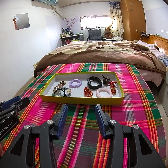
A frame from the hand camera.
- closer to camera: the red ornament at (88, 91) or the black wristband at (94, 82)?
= red ornament
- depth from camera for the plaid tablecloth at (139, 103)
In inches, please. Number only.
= 8.2
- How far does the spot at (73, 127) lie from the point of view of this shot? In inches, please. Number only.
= 7.1
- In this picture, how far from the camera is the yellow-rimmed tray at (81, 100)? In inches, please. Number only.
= 9.0
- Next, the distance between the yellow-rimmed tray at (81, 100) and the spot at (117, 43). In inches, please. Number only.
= 55.1
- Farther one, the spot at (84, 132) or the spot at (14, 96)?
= spot at (14, 96)
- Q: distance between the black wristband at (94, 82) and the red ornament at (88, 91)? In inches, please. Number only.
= 2.8
